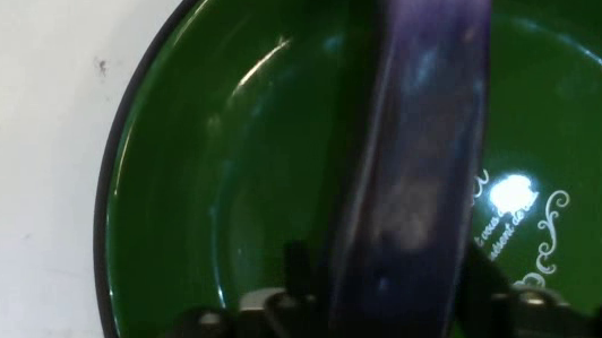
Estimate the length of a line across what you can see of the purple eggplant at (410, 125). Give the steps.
Actual span ≈ 2.9 cm
Endpoints: (369, 119), (482, 138)
Span in the image = √((482 - 369)² + (138 - 119)²) = 115 px
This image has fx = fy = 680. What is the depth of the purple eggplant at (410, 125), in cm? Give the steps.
Distance from the camera = focal length × actual span / span in the image = 680 × 2.9 / 115 = 17.1 cm
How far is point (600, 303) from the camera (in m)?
0.22
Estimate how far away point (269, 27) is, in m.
0.23
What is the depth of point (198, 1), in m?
0.21
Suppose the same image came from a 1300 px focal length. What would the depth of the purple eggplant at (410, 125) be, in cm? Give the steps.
Distance from the camera = focal length × actual span / span in the image = 1300 × 2.9 / 115 = 32.8 cm
